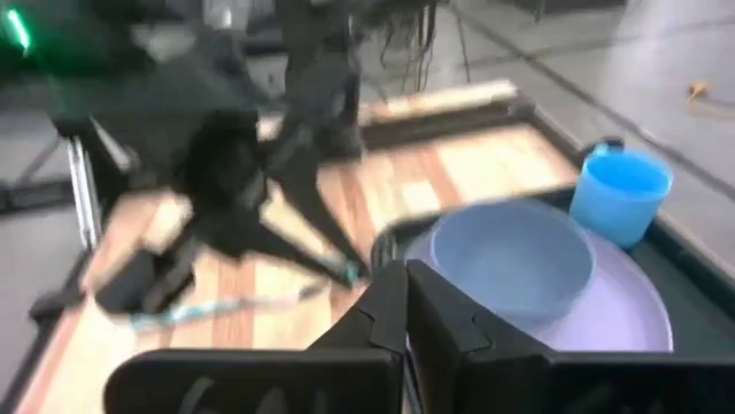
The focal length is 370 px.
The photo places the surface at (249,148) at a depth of 8 inches.
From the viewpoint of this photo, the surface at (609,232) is 17 inches away.
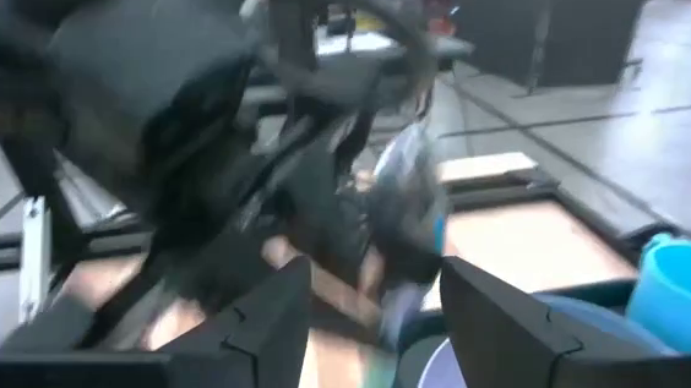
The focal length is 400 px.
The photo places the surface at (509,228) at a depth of 23 inches.
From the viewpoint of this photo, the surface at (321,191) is 6 inches away.
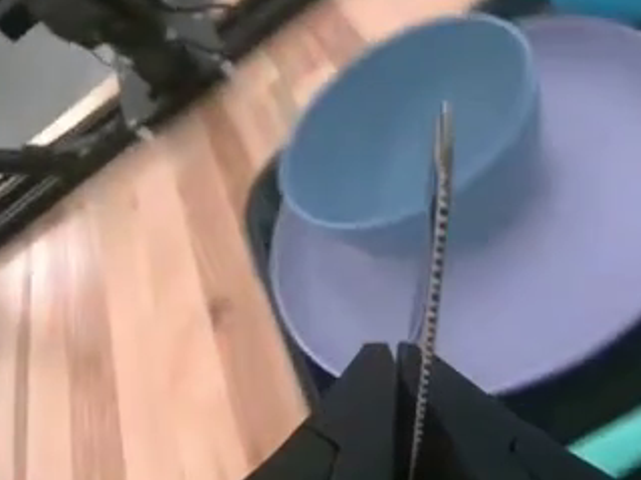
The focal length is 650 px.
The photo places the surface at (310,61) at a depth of 23 inches.
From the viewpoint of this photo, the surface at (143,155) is 26 inches away.
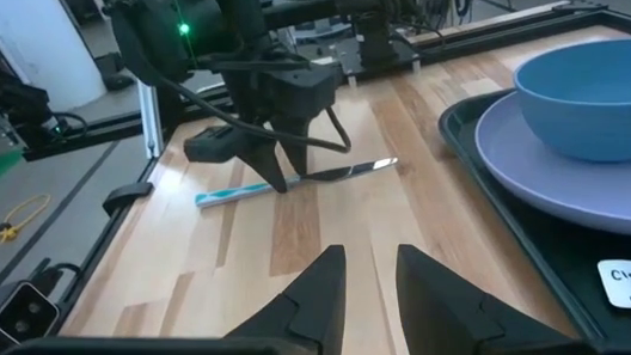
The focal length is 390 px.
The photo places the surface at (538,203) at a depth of 11 inches.
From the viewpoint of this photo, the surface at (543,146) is 14 inches away.
